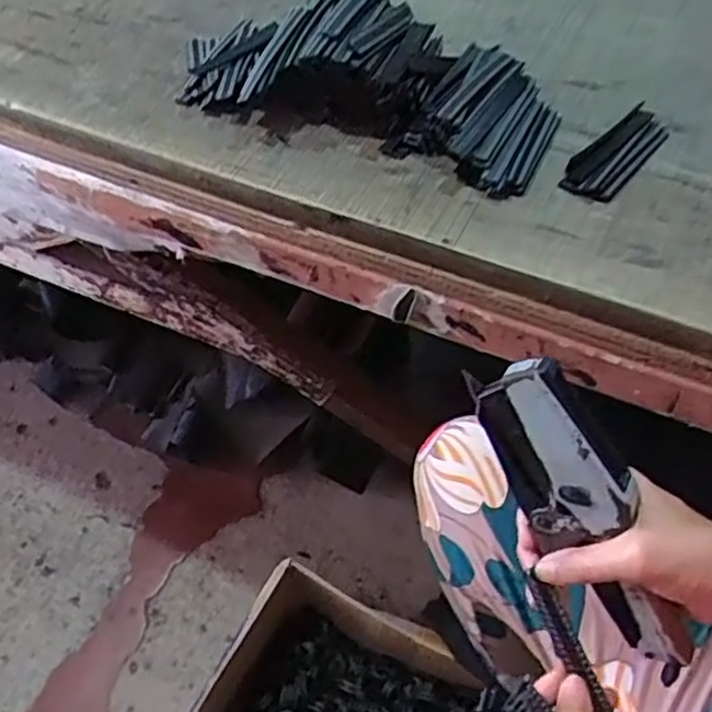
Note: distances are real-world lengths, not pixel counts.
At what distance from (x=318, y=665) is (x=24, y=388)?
2.643 ft

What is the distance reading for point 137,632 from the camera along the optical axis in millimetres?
1150

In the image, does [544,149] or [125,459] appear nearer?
[544,149]

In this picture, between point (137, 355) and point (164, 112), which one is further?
point (137, 355)

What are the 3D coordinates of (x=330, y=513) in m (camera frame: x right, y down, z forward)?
(-0.044, 0.271, 1.252)

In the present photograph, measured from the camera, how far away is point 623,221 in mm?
494

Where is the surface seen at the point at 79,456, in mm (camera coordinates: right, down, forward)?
(-511, 185, 1342)

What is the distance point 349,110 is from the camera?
0.549 metres

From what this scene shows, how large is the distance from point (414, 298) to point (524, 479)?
0.545 feet

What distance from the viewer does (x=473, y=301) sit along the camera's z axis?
49.4 centimetres

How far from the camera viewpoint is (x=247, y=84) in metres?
0.538

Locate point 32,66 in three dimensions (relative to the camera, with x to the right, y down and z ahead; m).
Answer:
(-0.271, -0.243, 0.608)

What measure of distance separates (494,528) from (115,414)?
99.8 cm

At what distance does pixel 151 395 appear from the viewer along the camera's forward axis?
4.499ft

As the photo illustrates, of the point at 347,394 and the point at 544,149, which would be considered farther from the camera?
the point at 347,394

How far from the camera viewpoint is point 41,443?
4.453 ft

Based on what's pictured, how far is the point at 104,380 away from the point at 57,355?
0.118 m

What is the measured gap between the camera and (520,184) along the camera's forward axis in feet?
1.665

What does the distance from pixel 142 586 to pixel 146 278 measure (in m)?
0.712

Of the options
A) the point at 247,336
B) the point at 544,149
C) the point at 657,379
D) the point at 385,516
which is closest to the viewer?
the point at 657,379

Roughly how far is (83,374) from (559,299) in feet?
3.831

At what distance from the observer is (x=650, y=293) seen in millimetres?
447

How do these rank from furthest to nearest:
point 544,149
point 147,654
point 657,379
point 147,654
point 544,149
point 657,379
